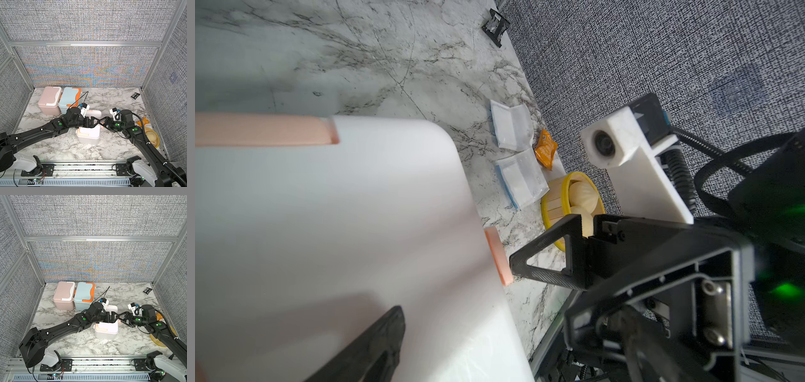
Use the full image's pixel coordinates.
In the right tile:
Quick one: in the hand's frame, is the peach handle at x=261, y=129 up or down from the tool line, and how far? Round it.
7 cm up

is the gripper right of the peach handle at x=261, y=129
yes

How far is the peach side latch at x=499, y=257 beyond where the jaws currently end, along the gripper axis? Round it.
6 cm

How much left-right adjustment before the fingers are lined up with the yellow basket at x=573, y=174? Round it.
15 cm right

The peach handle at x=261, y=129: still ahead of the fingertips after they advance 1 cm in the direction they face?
yes

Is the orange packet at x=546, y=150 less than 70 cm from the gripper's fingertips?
yes

